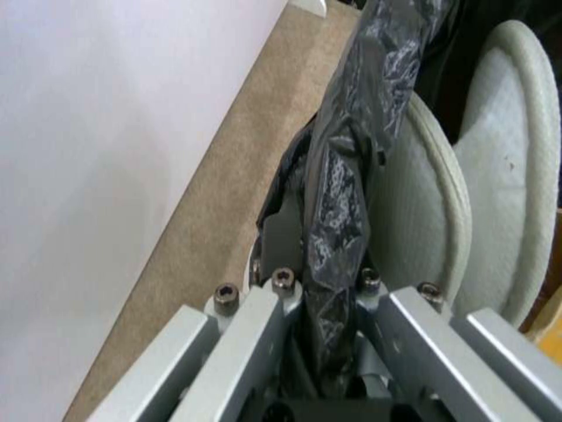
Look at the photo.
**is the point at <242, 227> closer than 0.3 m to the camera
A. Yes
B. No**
B

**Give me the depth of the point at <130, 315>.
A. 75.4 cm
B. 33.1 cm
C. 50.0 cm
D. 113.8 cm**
C

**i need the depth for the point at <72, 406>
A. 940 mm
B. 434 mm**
B

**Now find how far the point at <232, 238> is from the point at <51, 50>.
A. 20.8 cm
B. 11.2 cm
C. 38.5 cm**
C

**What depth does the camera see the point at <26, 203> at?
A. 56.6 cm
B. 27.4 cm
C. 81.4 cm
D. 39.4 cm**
B

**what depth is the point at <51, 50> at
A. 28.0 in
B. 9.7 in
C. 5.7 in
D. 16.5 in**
B

